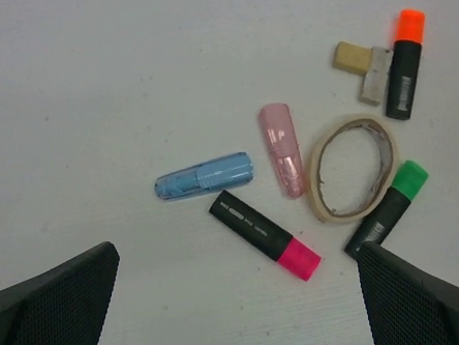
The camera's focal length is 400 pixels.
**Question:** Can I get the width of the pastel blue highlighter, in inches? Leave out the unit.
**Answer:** 1.0

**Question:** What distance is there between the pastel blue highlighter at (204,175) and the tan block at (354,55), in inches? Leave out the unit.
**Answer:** 7.1

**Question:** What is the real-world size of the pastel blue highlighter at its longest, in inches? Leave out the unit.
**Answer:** 3.4

